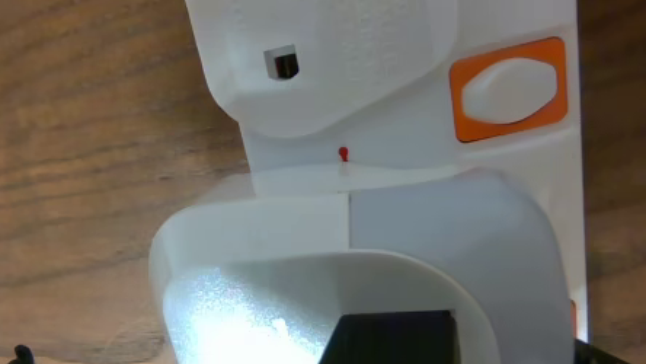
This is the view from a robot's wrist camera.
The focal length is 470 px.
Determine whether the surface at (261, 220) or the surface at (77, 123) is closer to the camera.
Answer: the surface at (261, 220)
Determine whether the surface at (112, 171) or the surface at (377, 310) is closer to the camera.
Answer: the surface at (377, 310)
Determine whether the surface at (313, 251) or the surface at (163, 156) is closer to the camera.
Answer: the surface at (313, 251)
